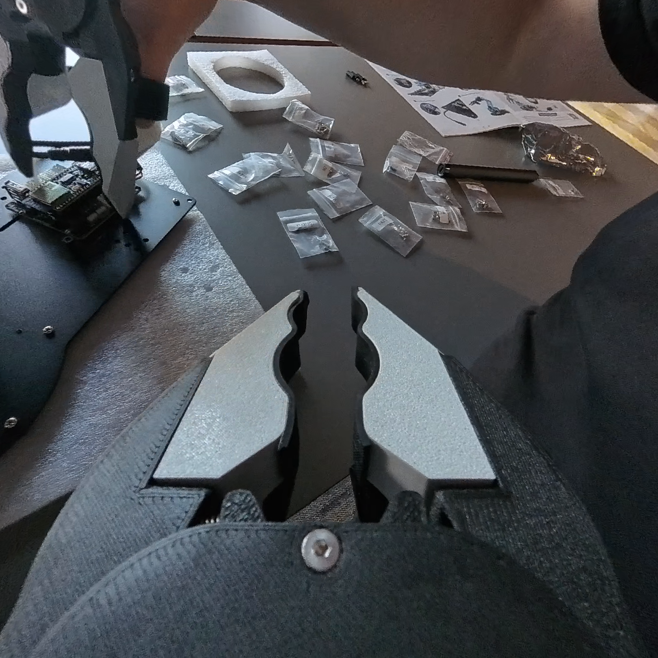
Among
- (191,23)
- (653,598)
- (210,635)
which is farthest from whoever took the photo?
(191,23)

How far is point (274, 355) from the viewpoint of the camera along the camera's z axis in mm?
96

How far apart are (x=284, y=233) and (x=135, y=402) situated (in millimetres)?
184

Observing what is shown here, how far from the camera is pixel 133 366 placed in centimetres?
20.7

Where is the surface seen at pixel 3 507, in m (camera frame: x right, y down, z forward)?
(-0.156, 0.085, 0.160)

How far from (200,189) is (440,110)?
43.1 cm

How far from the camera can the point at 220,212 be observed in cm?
29.6

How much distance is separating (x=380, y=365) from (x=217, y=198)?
278 mm

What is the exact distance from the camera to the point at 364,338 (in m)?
0.102

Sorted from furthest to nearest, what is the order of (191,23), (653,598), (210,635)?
(191,23)
(653,598)
(210,635)

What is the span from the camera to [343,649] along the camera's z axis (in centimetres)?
4.2

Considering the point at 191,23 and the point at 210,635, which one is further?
the point at 191,23

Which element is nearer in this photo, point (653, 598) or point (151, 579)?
point (151, 579)

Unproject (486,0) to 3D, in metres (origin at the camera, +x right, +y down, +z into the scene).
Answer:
(0.102, -0.214, 0.206)

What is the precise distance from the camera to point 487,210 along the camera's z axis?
0.395m

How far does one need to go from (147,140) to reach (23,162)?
3.53 inches

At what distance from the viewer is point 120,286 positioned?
0.228 meters

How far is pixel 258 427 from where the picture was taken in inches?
2.95

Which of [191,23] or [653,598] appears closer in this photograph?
[653,598]

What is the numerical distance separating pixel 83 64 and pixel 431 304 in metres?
0.288

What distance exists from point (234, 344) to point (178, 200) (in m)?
0.235

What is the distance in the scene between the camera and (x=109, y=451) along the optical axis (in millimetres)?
71

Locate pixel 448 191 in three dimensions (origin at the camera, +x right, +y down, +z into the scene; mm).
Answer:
(146, -169, 395)
